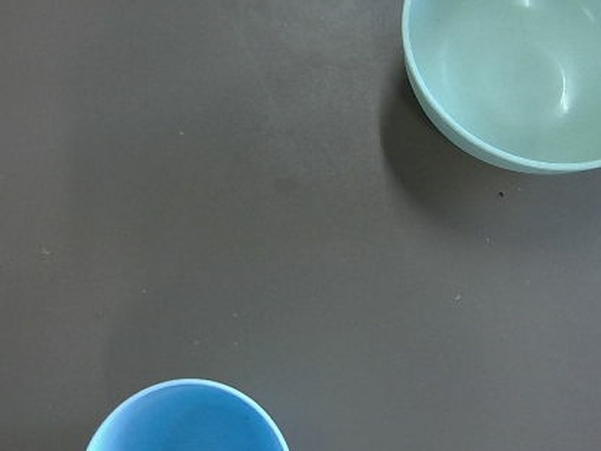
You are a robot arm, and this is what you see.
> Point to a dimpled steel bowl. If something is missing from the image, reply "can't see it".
can't see it
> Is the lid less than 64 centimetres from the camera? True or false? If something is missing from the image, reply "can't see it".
can't see it
